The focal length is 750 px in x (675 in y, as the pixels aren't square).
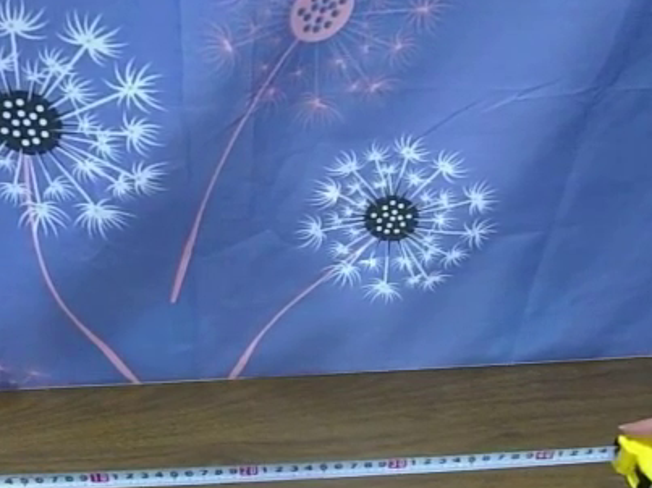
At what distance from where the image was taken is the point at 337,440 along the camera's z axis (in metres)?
0.616

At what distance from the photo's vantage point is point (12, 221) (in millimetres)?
549

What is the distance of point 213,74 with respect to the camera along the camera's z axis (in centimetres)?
48.3

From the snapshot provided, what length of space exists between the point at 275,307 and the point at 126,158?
19.6cm

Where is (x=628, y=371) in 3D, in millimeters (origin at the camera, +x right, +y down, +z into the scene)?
(271, 130, 699)

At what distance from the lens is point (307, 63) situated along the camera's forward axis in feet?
1.653

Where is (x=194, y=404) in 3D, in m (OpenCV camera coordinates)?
(-0.119, 0.159, 0.652)

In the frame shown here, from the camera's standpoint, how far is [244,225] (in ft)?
1.898

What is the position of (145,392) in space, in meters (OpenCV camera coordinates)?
(-0.166, 0.150, 0.665)

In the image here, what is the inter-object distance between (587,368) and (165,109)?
460 mm

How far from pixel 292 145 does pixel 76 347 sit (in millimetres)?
272

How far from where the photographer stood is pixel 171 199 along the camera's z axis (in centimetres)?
54.4

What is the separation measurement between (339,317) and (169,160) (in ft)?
0.710

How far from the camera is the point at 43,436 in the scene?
606 millimetres

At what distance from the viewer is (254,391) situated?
0.672m

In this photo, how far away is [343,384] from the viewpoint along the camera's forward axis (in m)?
0.688
